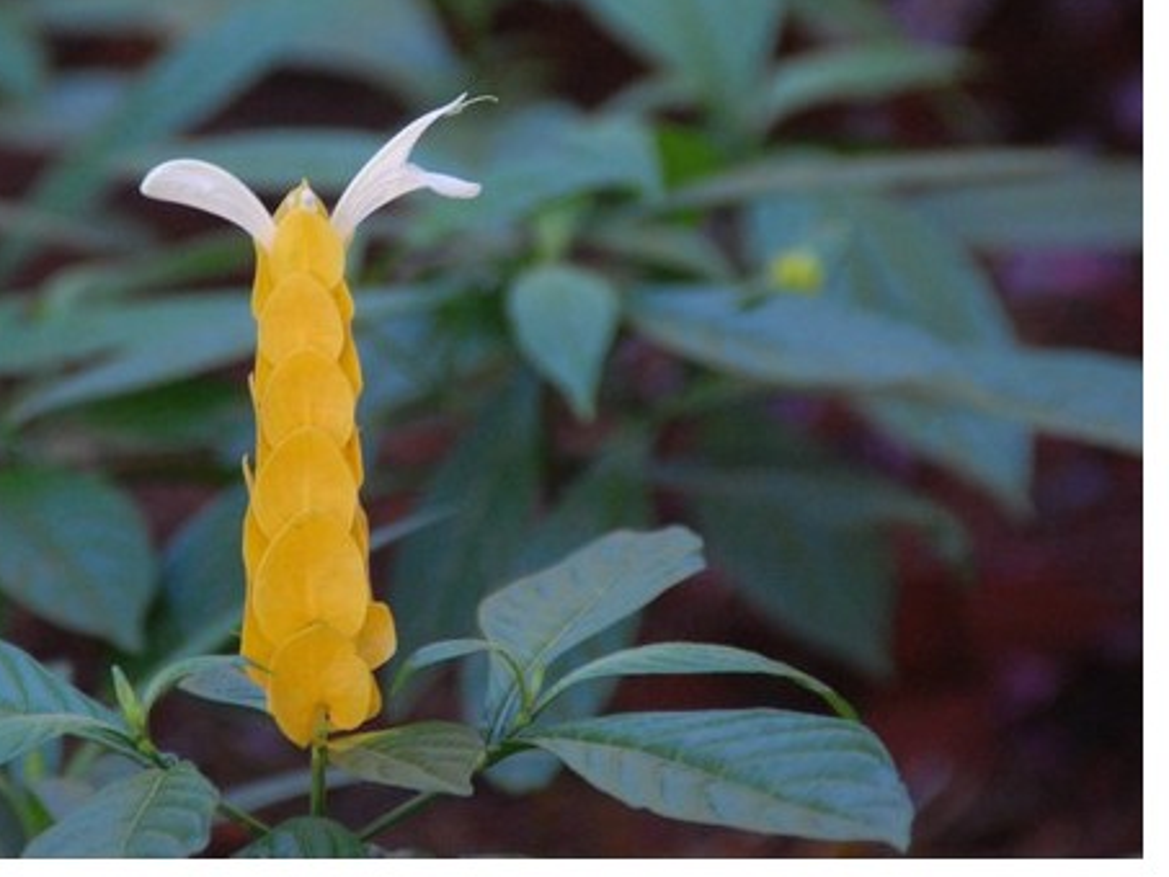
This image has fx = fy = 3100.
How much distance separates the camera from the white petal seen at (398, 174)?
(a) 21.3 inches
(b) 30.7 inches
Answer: a
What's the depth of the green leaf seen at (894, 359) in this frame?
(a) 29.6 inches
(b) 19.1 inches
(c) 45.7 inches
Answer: a
